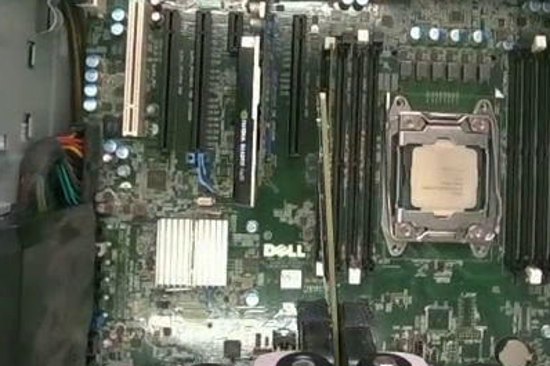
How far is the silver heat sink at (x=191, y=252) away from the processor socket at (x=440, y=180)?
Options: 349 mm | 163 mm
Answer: 163 mm
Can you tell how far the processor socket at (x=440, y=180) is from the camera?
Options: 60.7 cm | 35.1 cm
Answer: 35.1 cm
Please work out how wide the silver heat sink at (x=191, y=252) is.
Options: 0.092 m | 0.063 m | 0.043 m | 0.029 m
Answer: 0.043 m
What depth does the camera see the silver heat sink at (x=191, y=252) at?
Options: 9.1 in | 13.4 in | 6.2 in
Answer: 13.4 in
